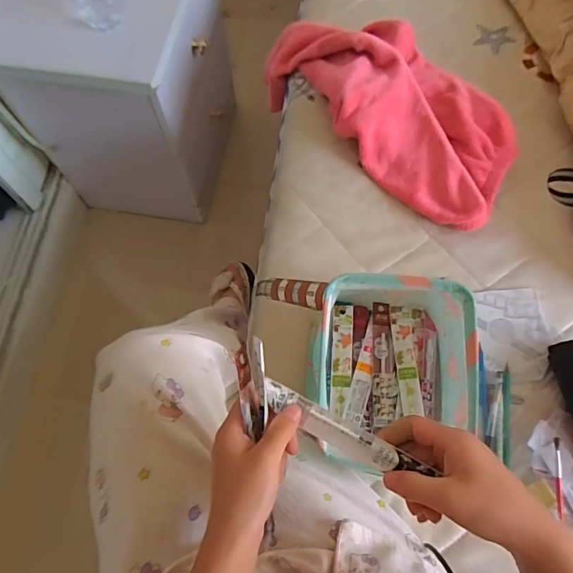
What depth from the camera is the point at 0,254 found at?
111.0 centimetres

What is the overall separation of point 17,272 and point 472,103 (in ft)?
3.091

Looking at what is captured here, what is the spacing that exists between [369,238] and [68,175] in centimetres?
75.6

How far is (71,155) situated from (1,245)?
29.7cm

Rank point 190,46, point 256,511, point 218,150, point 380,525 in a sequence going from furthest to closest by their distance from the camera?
1. point 218,150
2. point 190,46
3. point 380,525
4. point 256,511

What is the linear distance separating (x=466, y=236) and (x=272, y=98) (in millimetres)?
436

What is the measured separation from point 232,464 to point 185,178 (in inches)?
31.49

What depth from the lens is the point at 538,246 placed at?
65.5 cm

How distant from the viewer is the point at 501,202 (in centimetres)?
68.3

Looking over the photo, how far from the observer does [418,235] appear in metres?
0.665

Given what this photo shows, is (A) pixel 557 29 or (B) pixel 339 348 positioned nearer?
(B) pixel 339 348

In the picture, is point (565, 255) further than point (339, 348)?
Yes

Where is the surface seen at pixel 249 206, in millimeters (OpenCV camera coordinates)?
(-93, -190, 1165)

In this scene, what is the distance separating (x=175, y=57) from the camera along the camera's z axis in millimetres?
851

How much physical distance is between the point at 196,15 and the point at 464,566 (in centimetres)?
99.8

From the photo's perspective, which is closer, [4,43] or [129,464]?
[129,464]

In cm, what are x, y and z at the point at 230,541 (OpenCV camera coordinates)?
(-3.8, 17.5, 29.3)

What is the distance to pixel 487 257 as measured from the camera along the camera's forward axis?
650 mm

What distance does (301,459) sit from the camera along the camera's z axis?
1.556 feet

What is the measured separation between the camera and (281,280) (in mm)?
631

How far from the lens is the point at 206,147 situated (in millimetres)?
1095

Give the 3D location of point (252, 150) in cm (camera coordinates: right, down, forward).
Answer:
(-9.9, -38.6, 138.0)

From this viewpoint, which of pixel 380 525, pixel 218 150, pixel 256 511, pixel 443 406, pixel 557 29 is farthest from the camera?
pixel 218 150
